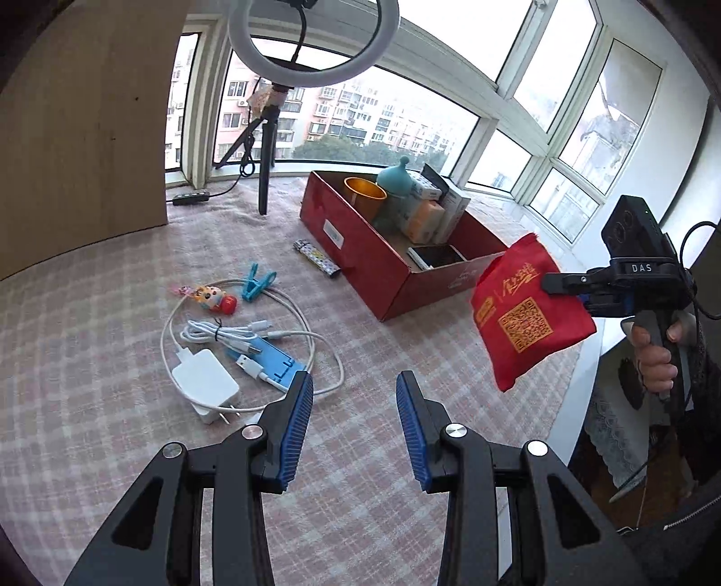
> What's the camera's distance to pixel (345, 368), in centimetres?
Roughly 29.3 centimetres.
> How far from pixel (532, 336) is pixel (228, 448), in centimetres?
Roughly 22.1 centimetres.
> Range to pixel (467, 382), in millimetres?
Roughly 331 millimetres.
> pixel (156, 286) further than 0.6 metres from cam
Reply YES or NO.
NO.
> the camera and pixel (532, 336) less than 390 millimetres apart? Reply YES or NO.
YES.
